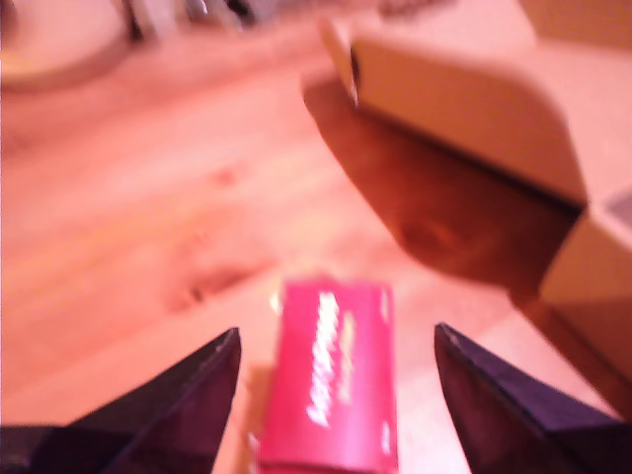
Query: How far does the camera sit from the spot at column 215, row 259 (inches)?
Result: 10.0 in.
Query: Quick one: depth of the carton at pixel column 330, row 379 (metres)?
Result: 0.137 m.
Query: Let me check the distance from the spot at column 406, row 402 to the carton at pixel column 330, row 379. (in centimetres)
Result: 7.9 cm.
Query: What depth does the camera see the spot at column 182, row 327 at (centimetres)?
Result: 22.5 cm.
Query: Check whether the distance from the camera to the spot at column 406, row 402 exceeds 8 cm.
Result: Yes.
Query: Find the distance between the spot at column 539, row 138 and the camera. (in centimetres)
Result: 19.8 cm.
